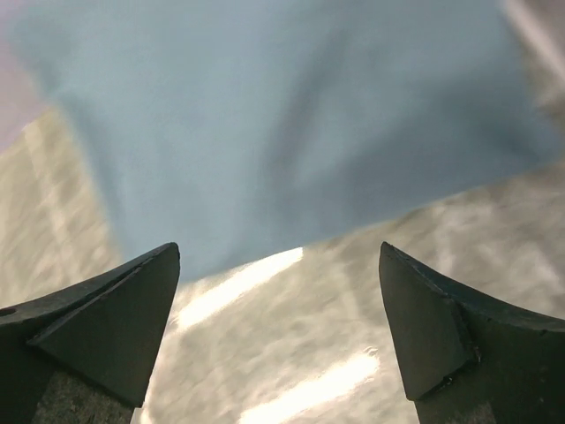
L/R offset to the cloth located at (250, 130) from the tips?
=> Left 2 cm
